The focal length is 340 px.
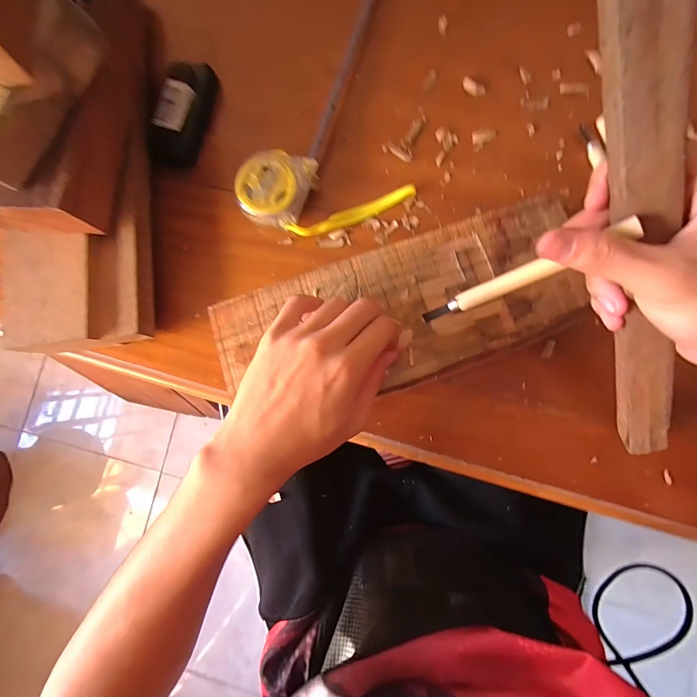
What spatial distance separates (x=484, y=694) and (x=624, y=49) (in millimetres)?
387

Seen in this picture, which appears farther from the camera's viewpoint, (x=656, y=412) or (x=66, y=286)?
(x=66, y=286)

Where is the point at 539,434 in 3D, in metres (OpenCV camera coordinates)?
(0.166, 0.075, 0.298)

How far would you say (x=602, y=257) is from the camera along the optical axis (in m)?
0.170

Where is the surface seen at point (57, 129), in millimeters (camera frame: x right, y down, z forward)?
(-226, -170, 267)

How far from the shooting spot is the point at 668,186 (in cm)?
16.7

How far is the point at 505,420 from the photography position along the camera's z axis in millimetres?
303

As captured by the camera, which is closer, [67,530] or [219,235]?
[219,235]

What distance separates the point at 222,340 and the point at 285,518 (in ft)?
0.701

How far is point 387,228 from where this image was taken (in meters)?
0.335

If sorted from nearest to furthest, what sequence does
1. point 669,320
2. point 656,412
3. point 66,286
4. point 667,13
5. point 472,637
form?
point 667,13
point 669,320
point 656,412
point 472,637
point 66,286

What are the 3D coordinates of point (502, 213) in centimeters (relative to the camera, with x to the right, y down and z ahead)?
(12.8, -11.2, 28.5)

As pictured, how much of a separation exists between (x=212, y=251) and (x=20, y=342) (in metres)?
0.189

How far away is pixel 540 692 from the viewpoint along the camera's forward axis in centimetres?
23.8

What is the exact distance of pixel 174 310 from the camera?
35.2 cm

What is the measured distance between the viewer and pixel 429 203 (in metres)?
0.335

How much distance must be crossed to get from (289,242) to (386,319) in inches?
6.25

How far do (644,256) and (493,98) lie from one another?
27.0cm

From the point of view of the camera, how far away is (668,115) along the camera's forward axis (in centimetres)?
15.1

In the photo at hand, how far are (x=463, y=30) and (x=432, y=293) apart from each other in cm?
29.3

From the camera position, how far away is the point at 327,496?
38.5 cm

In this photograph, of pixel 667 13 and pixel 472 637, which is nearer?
pixel 667 13

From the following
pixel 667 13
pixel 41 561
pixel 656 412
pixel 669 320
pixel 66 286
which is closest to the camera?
pixel 667 13
